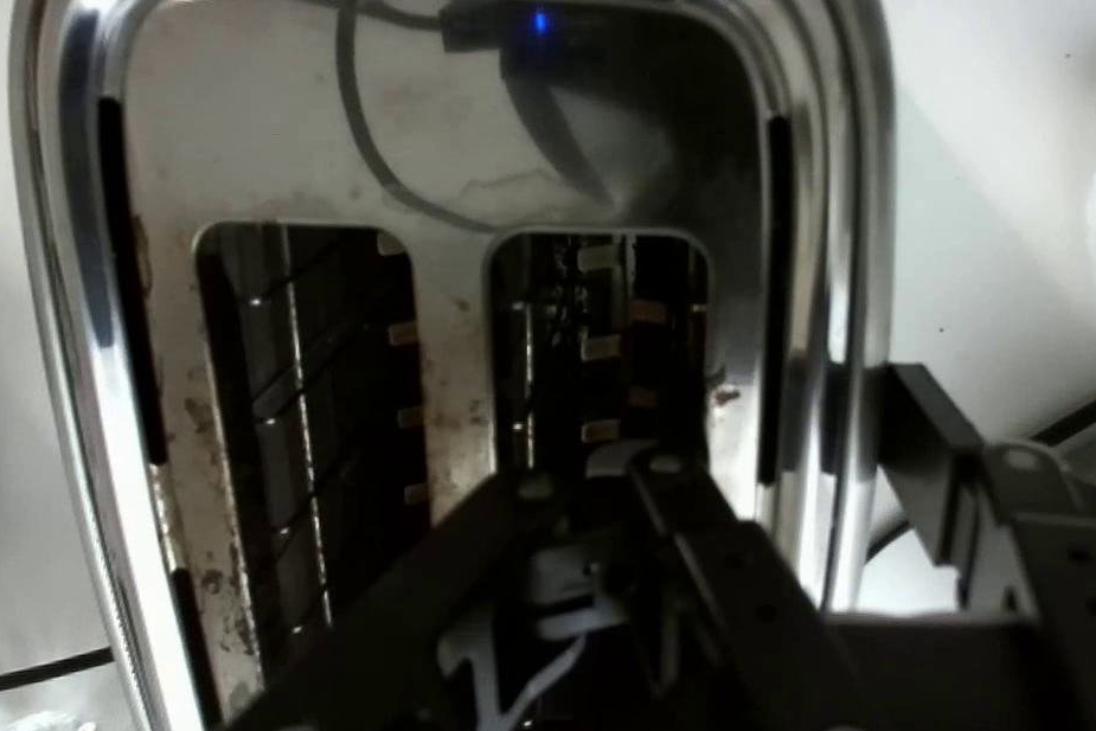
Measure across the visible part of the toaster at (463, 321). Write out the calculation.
True size ≈ 13.8 cm
Endpoints: (39, 321), (888, 321)
Apparent size = 888 - 39 = 849 px
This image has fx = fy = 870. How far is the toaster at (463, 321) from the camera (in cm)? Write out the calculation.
Distance = focal length * true size / apparent size = 870 * 13.8 / 849 = 14.1 cm
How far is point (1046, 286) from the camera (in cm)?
33.0
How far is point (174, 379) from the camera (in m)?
0.147
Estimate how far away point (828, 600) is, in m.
0.163
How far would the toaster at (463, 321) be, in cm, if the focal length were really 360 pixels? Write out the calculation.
Distance = focal length * true size / apparent size = 360 * 13.8 / 849 = 5.9 cm
